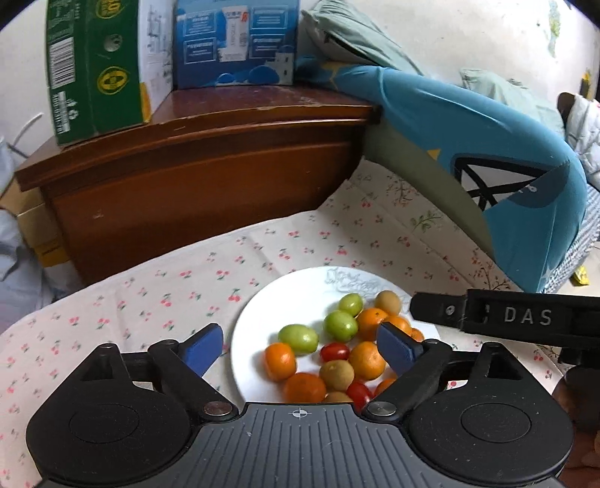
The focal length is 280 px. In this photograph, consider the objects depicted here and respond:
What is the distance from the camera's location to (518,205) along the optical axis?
210 millimetres

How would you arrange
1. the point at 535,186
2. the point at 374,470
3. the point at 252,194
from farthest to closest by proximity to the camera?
the point at 252,194
the point at 535,186
the point at 374,470

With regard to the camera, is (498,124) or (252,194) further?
(252,194)

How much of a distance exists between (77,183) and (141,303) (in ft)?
0.545

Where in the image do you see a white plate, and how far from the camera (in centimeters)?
(263,312), 27.1 centimeters

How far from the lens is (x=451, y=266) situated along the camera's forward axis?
30.5cm

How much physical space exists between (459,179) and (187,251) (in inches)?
13.26

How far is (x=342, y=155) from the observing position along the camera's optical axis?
15.54 inches

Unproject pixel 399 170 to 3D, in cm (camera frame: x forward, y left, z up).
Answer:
(35.7, -13.5, 12.1)

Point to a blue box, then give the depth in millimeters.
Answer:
[233,45], 397 millimeters

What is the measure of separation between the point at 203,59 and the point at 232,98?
0.640ft

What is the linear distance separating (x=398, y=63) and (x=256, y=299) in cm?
44.1

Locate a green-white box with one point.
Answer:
[94, 68]

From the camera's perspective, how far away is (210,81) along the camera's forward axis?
17.50 inches

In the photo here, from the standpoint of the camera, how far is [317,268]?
31.8 cm

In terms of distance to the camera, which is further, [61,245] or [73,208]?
[61,245]

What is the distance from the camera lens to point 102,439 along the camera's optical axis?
1.59 inches

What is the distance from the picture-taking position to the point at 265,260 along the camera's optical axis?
1.113 ft

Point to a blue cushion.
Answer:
(488, 158)

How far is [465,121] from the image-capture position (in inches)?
9.40

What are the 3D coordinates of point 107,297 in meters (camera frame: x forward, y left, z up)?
(0.270, 0.227, -0.045)

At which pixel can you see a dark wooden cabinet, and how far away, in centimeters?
(203, 173), 32.2 centimeters
